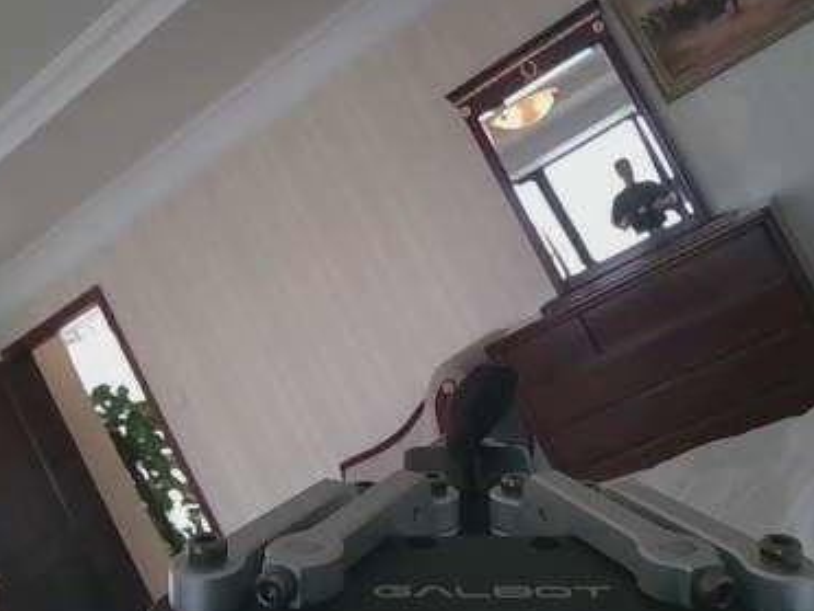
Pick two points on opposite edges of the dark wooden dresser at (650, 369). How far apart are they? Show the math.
Actual size ≈ 110.2 cm
Endpoints: (533, 428), (811, 289)
Apparent size = √((811 - 533)² + (428 - 289)²) = 311 px
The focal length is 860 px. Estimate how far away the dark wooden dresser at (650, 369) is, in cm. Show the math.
Depth = focal length · actual size / apparent size = 860 · 110.2 / 311 = 304.7 cm
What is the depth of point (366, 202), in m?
4.03
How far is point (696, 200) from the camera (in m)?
3.39
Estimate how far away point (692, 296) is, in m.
3.01
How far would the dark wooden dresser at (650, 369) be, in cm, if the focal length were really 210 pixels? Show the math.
Depth = focal length · actual size / apparent size = 210 · 110.2 / 311 = 74.4 cm
